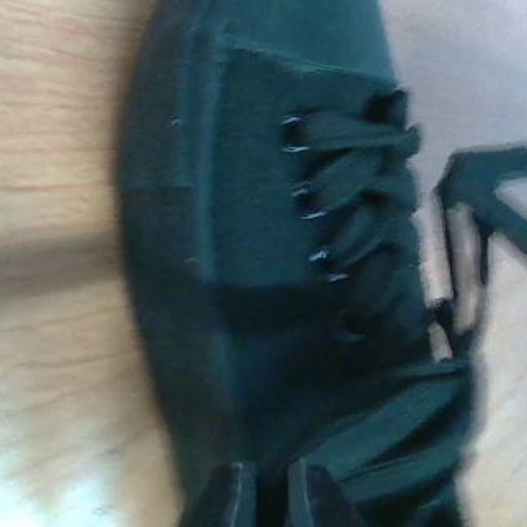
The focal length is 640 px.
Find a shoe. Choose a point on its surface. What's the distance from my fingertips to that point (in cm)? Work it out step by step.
Where the fingertips would meet: at (272, 504), depth ≈ 9.5 cm
Shoe: at (268, 201), depth ≈ 15.2 cm
Forward = object depth - fingertip depth = 15.2 - 9.5 = 5.7 cm
Right of the fingertips ≈ -0.1 cm
Down from the fingertips ≈ -5.2 cm
Straight-line distance = √(forward² + right² + down²) = √(5.7² + (-0.1)² + (-5.2)²) = 7.7 cm
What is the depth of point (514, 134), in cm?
38.0
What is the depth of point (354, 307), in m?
0.161
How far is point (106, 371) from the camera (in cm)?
15.4
